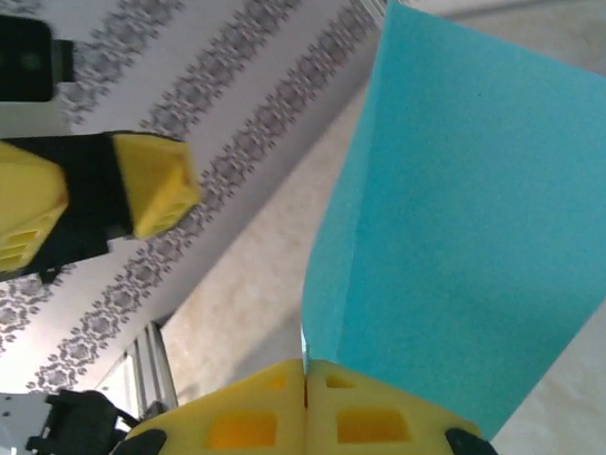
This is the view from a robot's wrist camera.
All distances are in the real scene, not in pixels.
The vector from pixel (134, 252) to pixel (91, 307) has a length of 12cm.
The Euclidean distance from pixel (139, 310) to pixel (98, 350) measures 10cm.
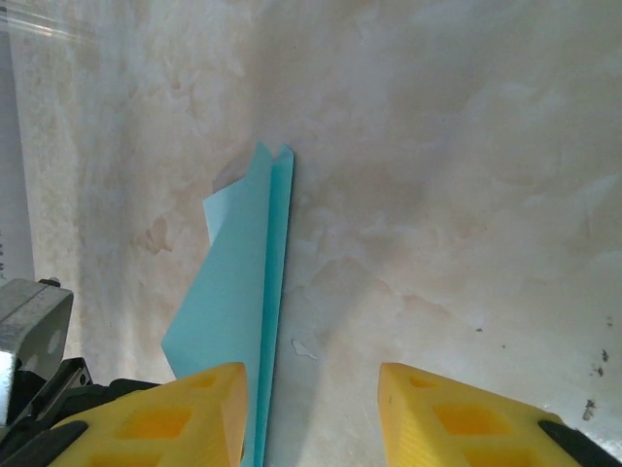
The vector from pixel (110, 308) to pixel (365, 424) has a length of 32cm.
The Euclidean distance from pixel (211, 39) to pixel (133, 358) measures 28cm.
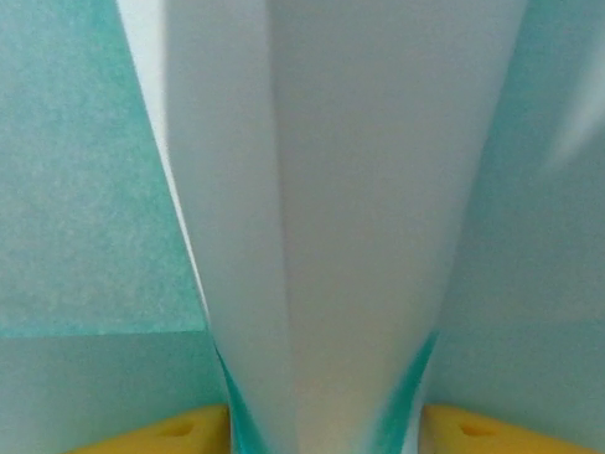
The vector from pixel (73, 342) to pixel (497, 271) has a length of 8cm.
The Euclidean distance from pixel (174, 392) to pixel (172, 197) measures 4cm.
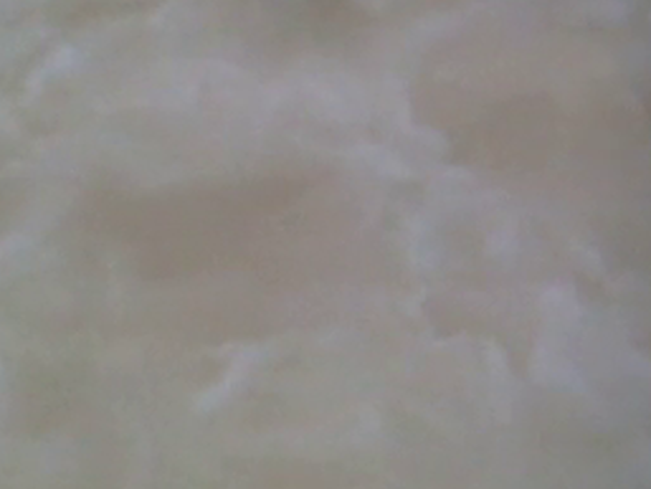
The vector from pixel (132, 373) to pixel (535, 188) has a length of 9cm.
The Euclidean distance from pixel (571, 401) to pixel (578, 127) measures 7cm.
